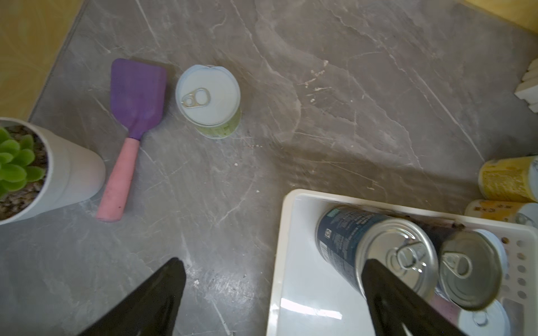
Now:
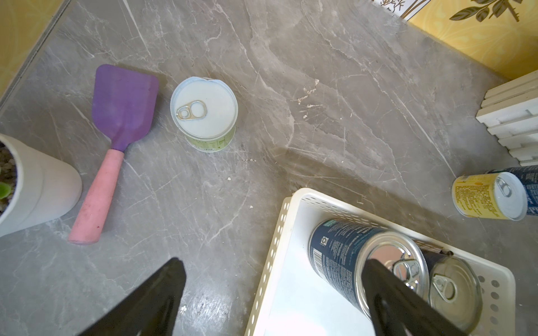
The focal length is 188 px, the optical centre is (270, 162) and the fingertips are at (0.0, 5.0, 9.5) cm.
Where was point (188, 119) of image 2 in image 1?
[193, 106]
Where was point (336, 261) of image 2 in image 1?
[339, 254]
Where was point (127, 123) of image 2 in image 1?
[140, 113]
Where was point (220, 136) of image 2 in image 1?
[224, 122]
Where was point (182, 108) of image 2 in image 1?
[186, 96]
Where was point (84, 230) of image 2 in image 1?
[108, 210]
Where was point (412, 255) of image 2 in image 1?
[417, 238]
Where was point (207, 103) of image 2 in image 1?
[210, 90]
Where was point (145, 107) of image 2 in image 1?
[156, 97]
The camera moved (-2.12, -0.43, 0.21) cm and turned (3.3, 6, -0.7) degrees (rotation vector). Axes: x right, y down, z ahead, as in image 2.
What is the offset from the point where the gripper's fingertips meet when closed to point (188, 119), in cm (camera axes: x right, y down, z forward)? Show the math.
Same point in image 1: (193, 106)
Lens distortion: small
Without the rotation = (193, 106) rotated by (-3.3, -6, 0.7) degrees = (171, 114)
Shift in x = 171 − 188 = -17 px
Pixels from centre = 171 − 270 = -99 px
Depth = (focal length × move right − pixels from centre × move ahead) ÷ shift = (188 × (-2.12) − (-99) × 0.21) ÷ (-17) = (-398.56 − (-20.79)) ÷ (-17) = -377.77 ÷ (-17) = 22.2 cm
Right of the camera ≈ -9.7 cm
Down from the camera ≈ -4.9 cm
Offset = (right, down, depth) − fingertips = (-9.7, -4.9, 22.2) − (0.0, 5.0, 9.5) = (-9.7, -9.9, 12.7) cm
Between the fingers? no
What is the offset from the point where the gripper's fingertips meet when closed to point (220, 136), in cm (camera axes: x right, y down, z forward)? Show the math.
Same point in image 1: (224, 122)
Lens distortion: small, but non-square pixels can throw off triangulation
Estimated depth ≈ 22.2 cm
Right of the camera = (x − centre x) × depth ÷ focal length = (220 − 270) × 22.2 ÷ 188 = -5.9 cm
Down from the camera = (y − centre y) × depth ÷ focal length = (136 − 162) × 22.2 ÷ 188 = -3.1 cm
Offset = (right, down, depth) − fingertips = (-5.9, -3.1, 22.2) − (0.0, 5.0, 9.5) = (-5.9, -8.1, 12.7) cm
Between the fingers? no
